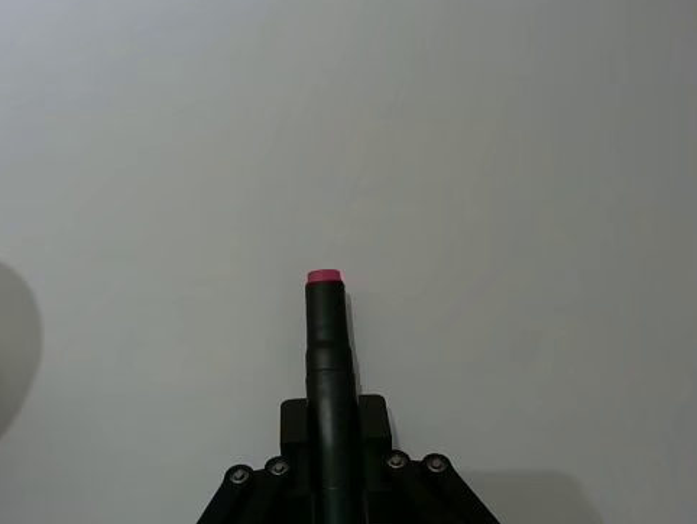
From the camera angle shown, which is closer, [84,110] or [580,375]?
[580,375]

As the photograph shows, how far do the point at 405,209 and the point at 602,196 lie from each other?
85 millimetres

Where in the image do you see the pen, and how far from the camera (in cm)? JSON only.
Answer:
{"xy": [326, 335], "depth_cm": 17.6}

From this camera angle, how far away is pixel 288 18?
0.304 m

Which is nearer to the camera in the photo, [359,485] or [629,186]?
[359,485]

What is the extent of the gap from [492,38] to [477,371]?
0.176 m

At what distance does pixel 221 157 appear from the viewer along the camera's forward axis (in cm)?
26.0

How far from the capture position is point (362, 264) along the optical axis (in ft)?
0.776

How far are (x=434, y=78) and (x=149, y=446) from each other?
0.688 ft

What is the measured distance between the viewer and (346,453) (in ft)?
0.521

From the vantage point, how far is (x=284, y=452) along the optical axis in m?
0.158

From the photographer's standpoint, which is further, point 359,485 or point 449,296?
point 449,296

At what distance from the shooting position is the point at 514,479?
0.649ft

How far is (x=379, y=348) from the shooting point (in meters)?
0.220

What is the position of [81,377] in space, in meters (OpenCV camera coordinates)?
(-0.102, 0.044, 0.213)

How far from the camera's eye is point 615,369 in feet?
0.707

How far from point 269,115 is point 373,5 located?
0.093 metres

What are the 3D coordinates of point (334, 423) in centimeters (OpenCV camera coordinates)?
(-0.4, 4.6, 16.2)
